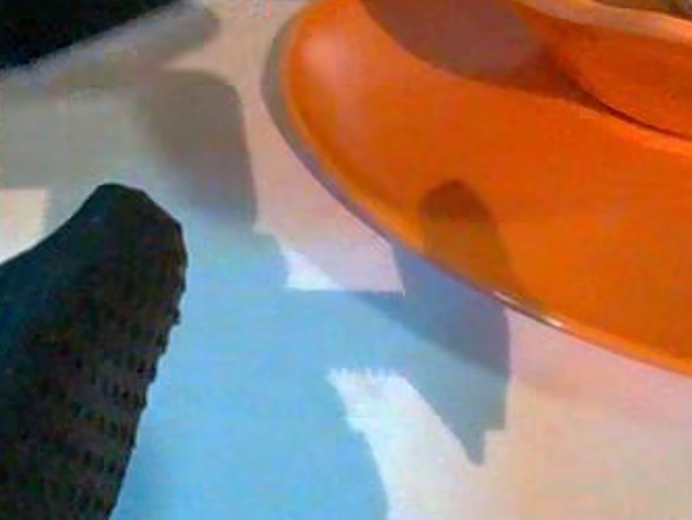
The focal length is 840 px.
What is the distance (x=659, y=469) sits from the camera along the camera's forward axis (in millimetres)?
158

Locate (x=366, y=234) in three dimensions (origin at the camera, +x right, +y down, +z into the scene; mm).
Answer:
(5, -7, 204)

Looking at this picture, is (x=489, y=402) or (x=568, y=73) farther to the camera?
(x=568, y=73)

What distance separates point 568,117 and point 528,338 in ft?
0.244

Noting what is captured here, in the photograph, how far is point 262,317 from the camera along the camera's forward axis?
0.189 meters

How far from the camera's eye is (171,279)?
102 mm

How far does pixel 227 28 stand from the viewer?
11.10 inches

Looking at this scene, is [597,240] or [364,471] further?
[597,240]

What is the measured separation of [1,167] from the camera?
0.783 ft

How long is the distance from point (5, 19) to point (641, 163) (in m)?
0.154

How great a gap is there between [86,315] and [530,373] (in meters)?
0.115

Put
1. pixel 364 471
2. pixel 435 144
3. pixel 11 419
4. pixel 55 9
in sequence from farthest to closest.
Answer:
pixel 435 144, pixel 364 471, pixel 55 9, pixel 11 419

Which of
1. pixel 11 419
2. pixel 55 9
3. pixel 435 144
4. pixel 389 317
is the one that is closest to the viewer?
pixel 11 419

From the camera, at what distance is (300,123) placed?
8.49 inches

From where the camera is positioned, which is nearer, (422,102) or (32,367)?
(32,367)

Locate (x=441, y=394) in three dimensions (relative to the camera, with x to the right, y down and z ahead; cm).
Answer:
(2.0, 2.7, 17.2)

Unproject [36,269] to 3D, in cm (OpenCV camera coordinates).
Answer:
(-2.9, 0.1, 8.0)

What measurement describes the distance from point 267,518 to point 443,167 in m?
0.096

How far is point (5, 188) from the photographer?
9.10 inches

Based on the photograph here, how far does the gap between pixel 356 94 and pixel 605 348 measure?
10.4 cm

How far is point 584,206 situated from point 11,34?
0.434ft

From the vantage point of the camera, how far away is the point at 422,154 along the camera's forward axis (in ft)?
0.701

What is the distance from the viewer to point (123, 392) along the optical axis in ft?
0.285
